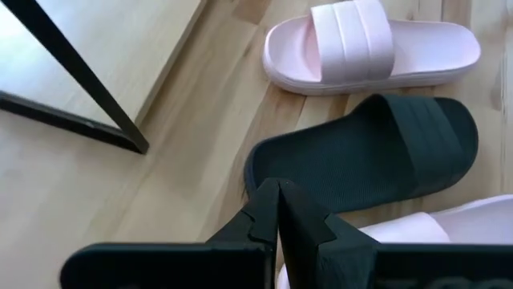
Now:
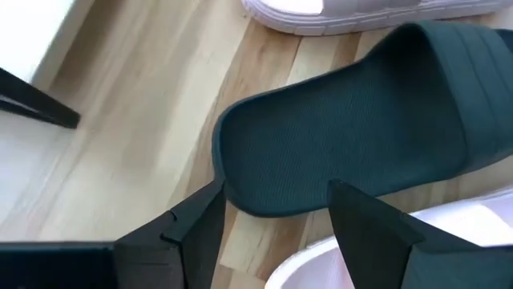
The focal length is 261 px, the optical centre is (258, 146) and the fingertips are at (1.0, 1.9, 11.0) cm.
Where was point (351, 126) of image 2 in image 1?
[341, 160]
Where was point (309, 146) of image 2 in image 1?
[312, 172]
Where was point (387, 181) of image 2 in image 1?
[365, 199]
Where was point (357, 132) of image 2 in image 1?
[345, 164]
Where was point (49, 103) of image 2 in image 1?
[134, 133]
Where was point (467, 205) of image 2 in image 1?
[420, 217]
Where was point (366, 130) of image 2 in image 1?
[351, 163]
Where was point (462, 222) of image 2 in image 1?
[413, 228]
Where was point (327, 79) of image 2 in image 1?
[324, 127]
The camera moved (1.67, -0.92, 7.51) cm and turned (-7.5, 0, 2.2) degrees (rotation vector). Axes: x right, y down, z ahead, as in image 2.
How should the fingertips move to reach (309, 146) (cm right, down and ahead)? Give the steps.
Same point in image 1: (312, 172)
Lens distortion: small
With the camera's turn undone = (312, 172) rotated by (7.5, 0, -2.2) degrees = (312, 136)
Shift in y = 136 - 146 = -10 px
Pixels from centre = 136 - 146 = -10 px
Depth = (focal length * move down - pixels from centre * move ahead) / shift = (261 * (-0.92) - (-10) * 7.51) / (-10) = (-240.12 - (-75.1)) / (-10) = -165.02 / (-10) = 16.5 cm
Right of the camera = (x - centre x) * depth / focal length = (309 - 258) * 16.5 / 261 = 3.2 cm
Down from the camera = (y - centre y) * depth / focal length = (146 - 146) * 16.5 / 261 = 0.0 cm
From the fingertips = (right, down, depth) - fingertips = (3.2, 0.0, 16.5) - (1.0, 1.9, 11.0) = (2.2, -1.9, 5.5) cm
Between the fingers? no
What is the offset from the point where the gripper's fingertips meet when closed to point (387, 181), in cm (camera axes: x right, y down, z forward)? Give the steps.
Same point in image 1: (365, 199)
Lens distortion: small
With the camera's turn undone = (365, 199) rotated by (7.5, 0, -2.2) degrees = (364, 160)
Shift in x = 364 - 387 = -23 px
Pixels from centre = 364 - 258 = 106 px
Depth = (focal length * move right - pixels from centre * move ahead) / shift = (261 * 1.67 - 106 * 7.51) / (-23) = (435.87 - 796.06) / (-23) = -360.19 / (-23) = 15.7 cm
Right of the camera = (x - centre x) * depth / focal length = (387 - 258) * 15.7 / 261 = 7.8 cm
Down from the camera = (y - centre y) * depth / focal length = (181 - 146) * 15.7 / 261 = 2.1 cm
From the fingertips = (right, down, depth) - fingertips = (7.8, 2.1, 15.7) - (1.0, 1.9, 11.0) = (6.8, 0.2, 4.7) cm
Between the fingers? no
